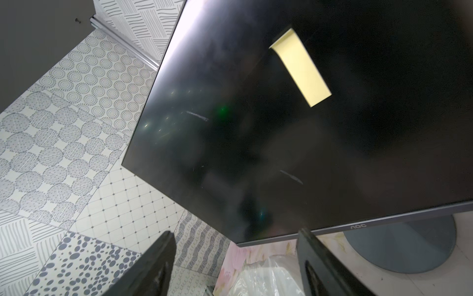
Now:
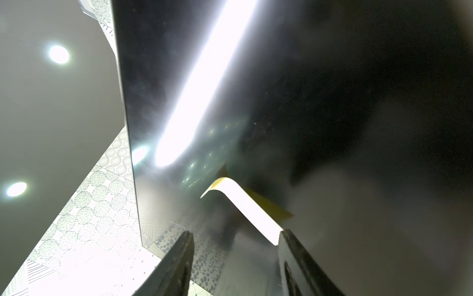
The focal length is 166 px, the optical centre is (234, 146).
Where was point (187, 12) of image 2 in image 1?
out of view
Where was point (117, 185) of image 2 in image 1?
[67, 113]
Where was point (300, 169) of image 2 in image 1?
moved
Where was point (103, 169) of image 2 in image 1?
[47, 90]
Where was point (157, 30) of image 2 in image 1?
out of view
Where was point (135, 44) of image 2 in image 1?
out of view
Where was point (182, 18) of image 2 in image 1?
out of view
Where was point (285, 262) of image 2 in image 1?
on the gripper
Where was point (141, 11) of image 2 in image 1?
out of view
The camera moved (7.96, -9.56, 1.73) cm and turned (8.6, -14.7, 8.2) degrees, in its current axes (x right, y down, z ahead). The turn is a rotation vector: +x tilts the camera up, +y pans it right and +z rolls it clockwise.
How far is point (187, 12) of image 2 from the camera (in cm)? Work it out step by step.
Same point in image 1: out of view, so can't triangulate
Depth by eye ≈ 7.0 cm
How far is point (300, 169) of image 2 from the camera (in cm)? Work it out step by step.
Same point in image 1: it moved, so can't triangulate
Depth by eye ≈ 9.3 cm
